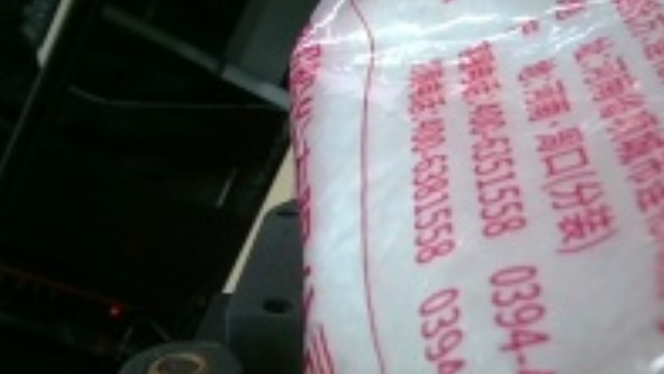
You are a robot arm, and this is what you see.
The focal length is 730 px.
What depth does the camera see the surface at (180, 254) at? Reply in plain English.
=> Somewhere near 181 centimetres.
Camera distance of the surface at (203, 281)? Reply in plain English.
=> It's roughly 188 centimetres from the lens.
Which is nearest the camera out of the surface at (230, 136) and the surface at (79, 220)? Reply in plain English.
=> The surface at (79, 220), by the look of it.
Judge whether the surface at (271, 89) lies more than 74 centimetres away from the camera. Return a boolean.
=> true
